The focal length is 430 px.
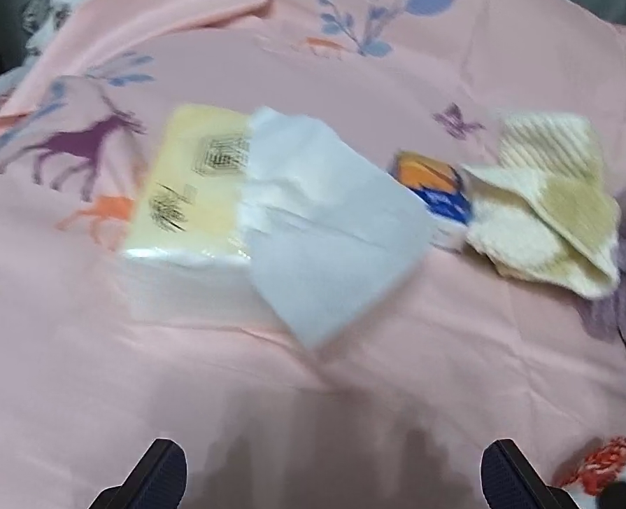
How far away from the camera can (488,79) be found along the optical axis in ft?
1.640

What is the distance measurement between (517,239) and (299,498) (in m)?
0.192

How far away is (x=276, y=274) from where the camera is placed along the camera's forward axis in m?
0.150

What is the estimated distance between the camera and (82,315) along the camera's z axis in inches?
7.17

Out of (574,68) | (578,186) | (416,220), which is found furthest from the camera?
(574,68)

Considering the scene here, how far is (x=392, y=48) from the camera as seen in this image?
0.515 meters

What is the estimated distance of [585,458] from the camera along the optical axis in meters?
0.181

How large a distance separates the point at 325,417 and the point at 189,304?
7.6cm

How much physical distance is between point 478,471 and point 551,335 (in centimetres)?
11.9

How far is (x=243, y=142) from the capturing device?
208 mm

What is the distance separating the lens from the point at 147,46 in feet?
1.345

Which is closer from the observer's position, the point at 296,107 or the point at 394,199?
the point at 394,199

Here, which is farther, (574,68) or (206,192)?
(574,68)

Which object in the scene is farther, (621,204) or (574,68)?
(574,68)

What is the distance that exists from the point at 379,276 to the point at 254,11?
0.491m

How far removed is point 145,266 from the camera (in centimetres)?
16.2

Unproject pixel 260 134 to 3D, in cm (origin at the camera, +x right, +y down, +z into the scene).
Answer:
(-2.7, -6.2, 21.4)

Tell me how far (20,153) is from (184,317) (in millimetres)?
190

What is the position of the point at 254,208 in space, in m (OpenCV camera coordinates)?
(-0.024, -0.019, 0.176)

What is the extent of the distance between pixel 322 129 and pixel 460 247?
122mm

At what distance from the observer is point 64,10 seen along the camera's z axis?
1.472 feet

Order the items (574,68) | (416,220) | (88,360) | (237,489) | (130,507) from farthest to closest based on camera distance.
(574,68) → (416,220) → (88,360) → (237,489) → (130,507)

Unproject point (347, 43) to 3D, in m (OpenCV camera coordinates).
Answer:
(0.040, -0.275, 0.512)
